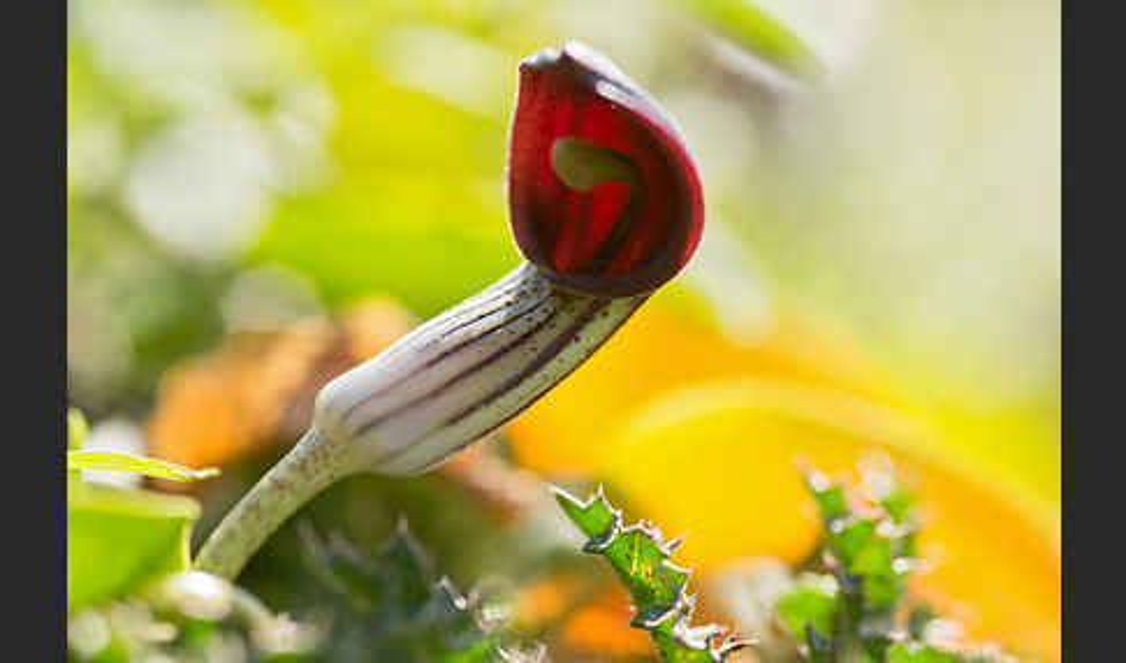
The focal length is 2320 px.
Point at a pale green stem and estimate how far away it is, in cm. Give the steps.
Location: (269, 504)
Endpoints: (198, 569), (330, 443)
Size in the image = sqrt((330 - 198)^2 + (569 - 443)^2) = 182 px
Real size: about 1.5 cm
Distance from the camera = focal length * real size / size in the image = 2320 * 1.5 / 182 = 19.1 cm
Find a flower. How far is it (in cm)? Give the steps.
Location: (598, 177)
Endpoints: (550, 49), (642, 293)
Size in the image = sqrt((642 - 550)^2 + (293 - 49)^2) = 261 px
Real size: about 2.1 cm
Distance from the camera = focal length * real size / size in the image = 2320 * 2.1 / 261 = 18.7 cm
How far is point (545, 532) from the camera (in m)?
0.257
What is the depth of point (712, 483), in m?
0.265
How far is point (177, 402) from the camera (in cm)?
26.1
